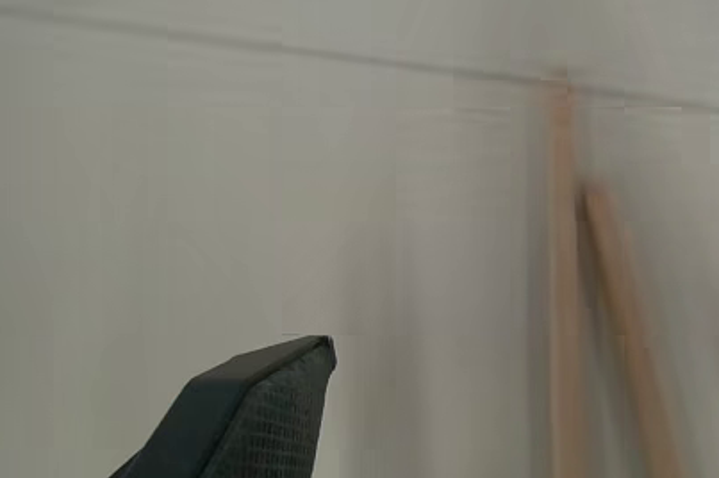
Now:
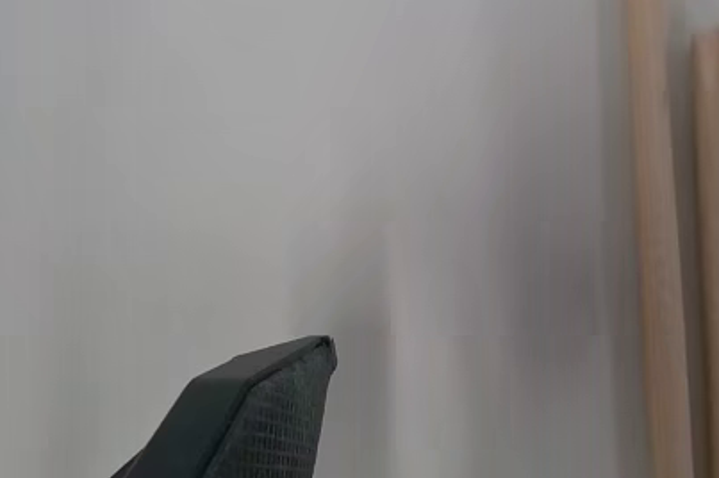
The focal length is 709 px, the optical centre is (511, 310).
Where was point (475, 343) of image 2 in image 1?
[371, 415]
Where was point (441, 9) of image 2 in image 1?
[347, 165]
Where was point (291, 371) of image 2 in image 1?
on the gripper
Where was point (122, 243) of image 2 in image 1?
[96, 349]
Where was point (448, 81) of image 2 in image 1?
[352, 218]
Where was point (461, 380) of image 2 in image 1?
[360, 444]
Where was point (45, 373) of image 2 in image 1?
[32, 450]
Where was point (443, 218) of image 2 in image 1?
[347, 321]
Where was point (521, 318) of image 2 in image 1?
[408, 394]
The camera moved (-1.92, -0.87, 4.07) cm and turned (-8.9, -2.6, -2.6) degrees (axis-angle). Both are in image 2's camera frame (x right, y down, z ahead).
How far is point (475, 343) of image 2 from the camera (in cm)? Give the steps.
Same point in image 1: (371, 415)
Lens distortion: small
Without the rotation = (371, 415) rotated by (8.9, 2.6, 2.6) degrees = (403, 298)
Parallax in x = 403 − 475 = -72 px
Pixels from centre = 403 − 511 = -108 px
Depth = (focal length × move right − pixels from centre × move ahead) / parallax = (709 × (-1.92) − (-108) × 4.07) / (-72) = (-1361.28 − (-439.56)) / (-72) = -921.72 / (-72) = 12.8 cm
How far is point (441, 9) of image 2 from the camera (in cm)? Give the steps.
Same point in image 1: (347, 165)
Lens distortion: small
Without the rotation = (347, 165) rotated by (8.9, 2.6, 2.6) degrees = (383, 41)
Parallax in x = 383 − 441 = -58 px
Pixels from centre = 383 − 511 = -128 px
Depth = (focal length × move right − pixels from centre × move ahead) / parallax = (709 × (-1.92) − (-128) × 4.07) / (-58) = (-1361.28 − (-520.96)) / (-58) = -840.32 / (-58) = 14.5 cm
